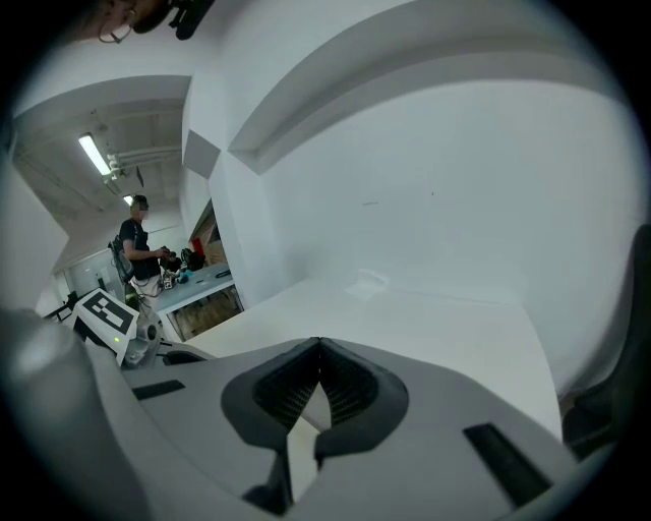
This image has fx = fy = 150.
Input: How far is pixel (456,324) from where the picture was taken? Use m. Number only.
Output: 0.272
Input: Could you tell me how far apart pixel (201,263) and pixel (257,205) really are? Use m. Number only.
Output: 2.470
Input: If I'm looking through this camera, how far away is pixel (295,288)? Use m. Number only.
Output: 0.636
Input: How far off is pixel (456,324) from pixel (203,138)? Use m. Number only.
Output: 1.173
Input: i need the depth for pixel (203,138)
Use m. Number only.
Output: 0.507
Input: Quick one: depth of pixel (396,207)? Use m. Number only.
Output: 0.387
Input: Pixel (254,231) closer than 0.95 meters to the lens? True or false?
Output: true
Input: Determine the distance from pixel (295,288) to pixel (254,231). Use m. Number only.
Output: 0.380
